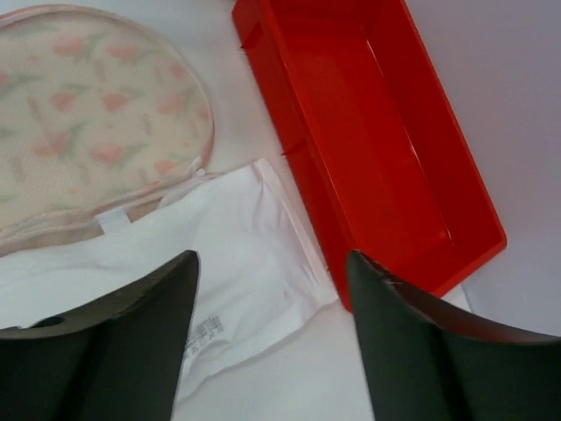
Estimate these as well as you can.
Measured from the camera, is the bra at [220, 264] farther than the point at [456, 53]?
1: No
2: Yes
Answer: 1
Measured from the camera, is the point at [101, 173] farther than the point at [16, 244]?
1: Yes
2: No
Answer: 1
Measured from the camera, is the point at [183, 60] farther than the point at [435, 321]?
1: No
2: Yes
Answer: 2
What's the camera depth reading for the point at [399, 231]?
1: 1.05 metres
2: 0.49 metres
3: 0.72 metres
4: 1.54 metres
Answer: 2
